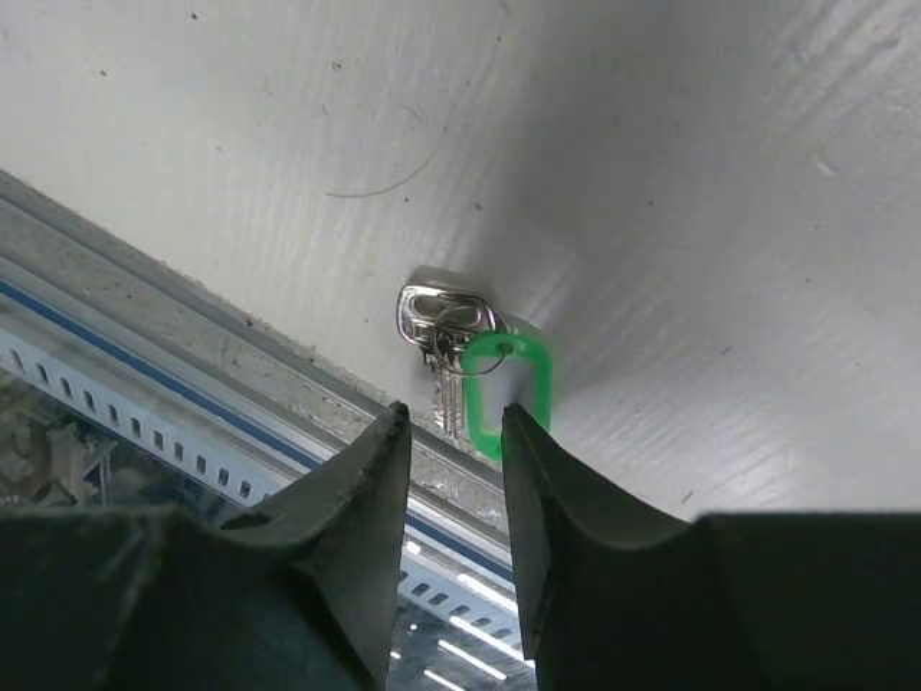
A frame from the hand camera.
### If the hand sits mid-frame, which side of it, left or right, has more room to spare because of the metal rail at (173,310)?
Right.

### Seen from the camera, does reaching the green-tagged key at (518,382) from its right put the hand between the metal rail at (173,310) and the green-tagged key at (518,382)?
No.

